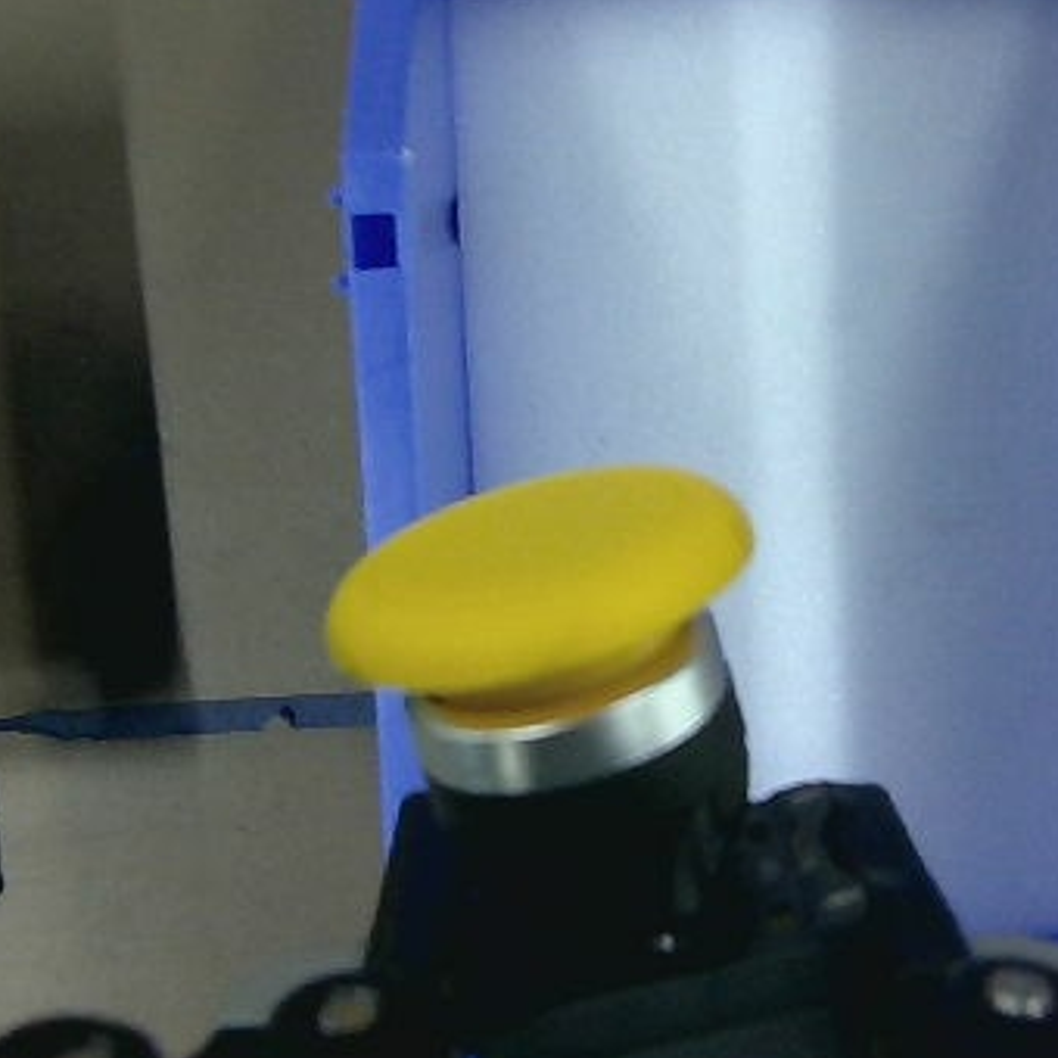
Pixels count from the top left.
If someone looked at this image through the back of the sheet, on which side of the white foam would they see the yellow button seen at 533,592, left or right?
Right.

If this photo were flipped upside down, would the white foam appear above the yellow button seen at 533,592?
No.

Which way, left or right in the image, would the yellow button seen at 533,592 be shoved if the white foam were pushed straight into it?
Left.

